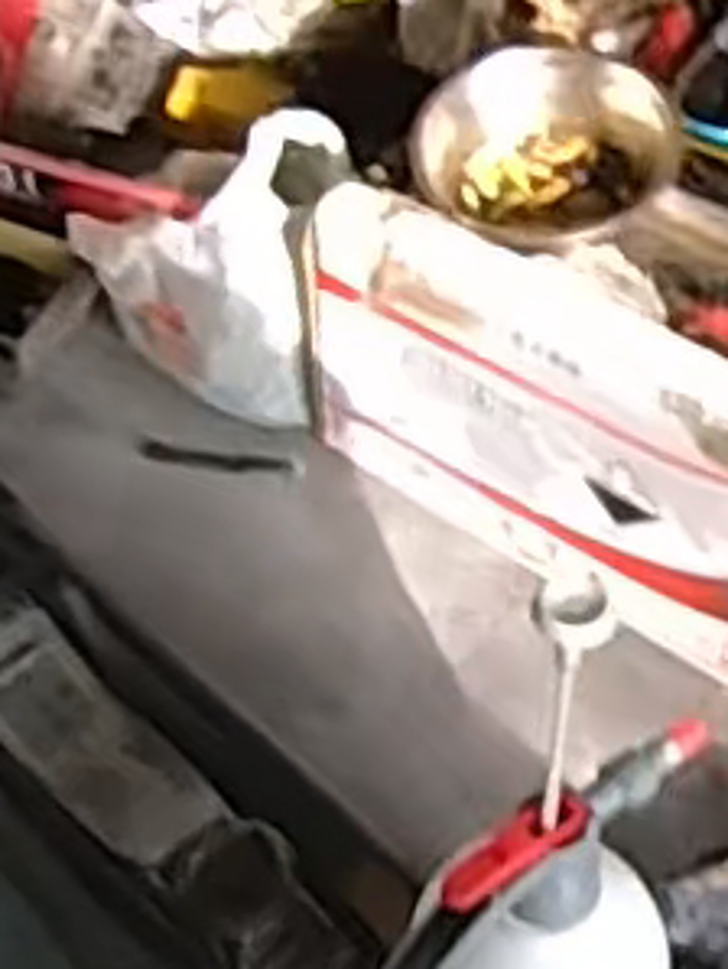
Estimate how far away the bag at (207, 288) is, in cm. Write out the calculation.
Edge pixels: (278, 108), (276, 429)
Real span ≈ 23.8 cm
Apparent span = sqrt((278 - 276)^2 + (429 - 108)^2) = 321 px
Focal length ≈ 1890 px
Depth = focal length * real span / apparent span = 1890 * 23.8 / 321 = 140.1 cm
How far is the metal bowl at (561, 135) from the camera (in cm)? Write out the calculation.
Edge pixels: (407, 147), (683, 147)
Real span ≈ 18.1 cm
Apparent span = 683 - 407 = 276 px
Depth = focal length * real span / apparent span = 1890 * 18.1 / 276 = 123.9 cm
